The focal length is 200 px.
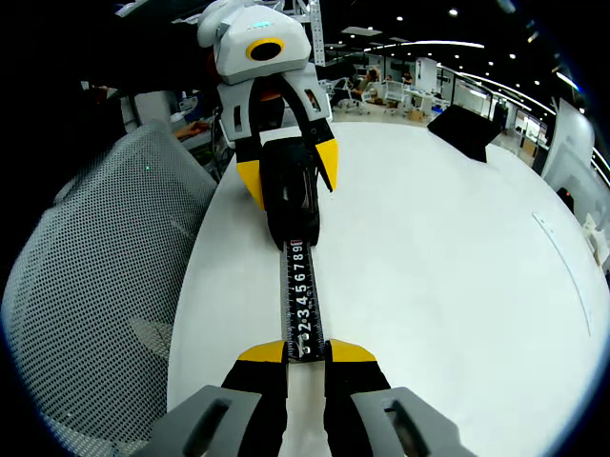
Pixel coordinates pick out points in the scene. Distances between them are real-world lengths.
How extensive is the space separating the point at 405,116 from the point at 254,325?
4588 mm

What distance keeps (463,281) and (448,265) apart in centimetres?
2.2

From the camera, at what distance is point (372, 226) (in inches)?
7.35

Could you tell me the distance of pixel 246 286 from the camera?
0.15 metres

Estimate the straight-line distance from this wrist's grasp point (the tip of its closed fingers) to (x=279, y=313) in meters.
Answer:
0.03

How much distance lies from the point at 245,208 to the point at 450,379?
0.25m

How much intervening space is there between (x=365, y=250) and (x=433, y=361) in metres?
0.11

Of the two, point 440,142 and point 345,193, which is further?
point 440,142

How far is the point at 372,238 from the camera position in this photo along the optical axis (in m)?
0.18

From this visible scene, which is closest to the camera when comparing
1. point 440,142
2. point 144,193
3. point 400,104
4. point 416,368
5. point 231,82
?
point 416,368

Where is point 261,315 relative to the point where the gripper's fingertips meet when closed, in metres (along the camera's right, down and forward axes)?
(-0.037, -0.007, 0.012)

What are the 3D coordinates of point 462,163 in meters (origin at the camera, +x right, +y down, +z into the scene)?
(0.293, -0.146, 0.275)

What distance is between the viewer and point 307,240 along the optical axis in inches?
6.83

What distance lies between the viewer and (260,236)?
7.44 inches

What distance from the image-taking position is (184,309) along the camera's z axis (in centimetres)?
14.1

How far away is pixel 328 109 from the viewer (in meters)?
0.15

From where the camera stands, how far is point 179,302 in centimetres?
14.6

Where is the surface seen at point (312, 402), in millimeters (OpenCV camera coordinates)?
(3, 100, 95)

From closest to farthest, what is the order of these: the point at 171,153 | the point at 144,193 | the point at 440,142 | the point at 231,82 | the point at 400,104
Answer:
the point at 231,82 < the point at 144,193 < the point at 171,153 < the point at 440,142 < the point at 400,104

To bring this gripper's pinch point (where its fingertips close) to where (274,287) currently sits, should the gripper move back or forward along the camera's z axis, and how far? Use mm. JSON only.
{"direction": "forward", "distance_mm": 27}

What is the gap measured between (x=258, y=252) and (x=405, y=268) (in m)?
0.13

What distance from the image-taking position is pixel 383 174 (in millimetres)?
247

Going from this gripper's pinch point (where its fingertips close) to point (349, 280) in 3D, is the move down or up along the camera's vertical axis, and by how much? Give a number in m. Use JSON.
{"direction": "up", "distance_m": 0.031}

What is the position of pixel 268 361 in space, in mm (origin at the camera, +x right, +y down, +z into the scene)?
(-17, 54, 78)

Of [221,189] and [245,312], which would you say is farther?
[221,189]

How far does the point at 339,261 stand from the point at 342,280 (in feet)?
0.06

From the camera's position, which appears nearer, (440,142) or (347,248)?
(347,248)
